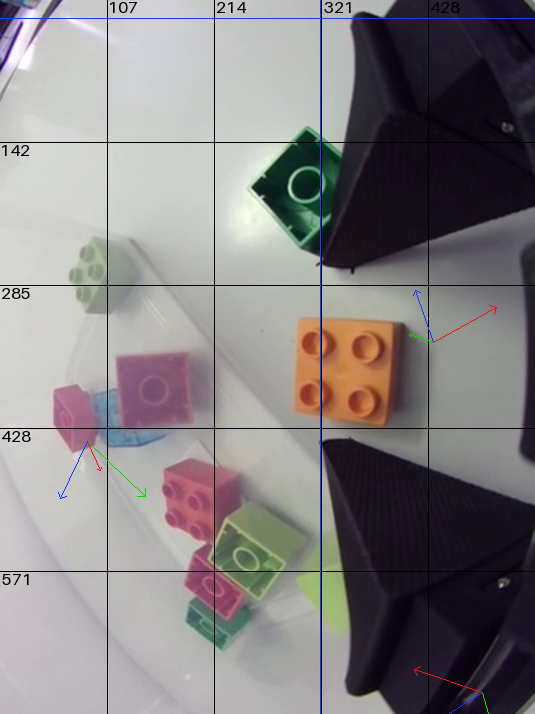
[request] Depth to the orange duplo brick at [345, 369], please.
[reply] Around 10.1 cm.
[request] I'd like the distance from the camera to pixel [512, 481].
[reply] Around 9.1 cm.
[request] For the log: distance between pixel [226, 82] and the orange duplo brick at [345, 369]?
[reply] I get 15.4 cm.
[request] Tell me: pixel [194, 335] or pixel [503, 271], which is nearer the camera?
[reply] Pixel [503, 271] sits closer.
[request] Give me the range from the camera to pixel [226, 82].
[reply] 13.1 cm or so.
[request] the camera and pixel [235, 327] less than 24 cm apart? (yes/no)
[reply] Yes.
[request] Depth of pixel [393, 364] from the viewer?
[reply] Roughly 9.6 cm from the viewpoint.
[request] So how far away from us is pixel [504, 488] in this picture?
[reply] Roughly 9.2 cm from the viewpoint.
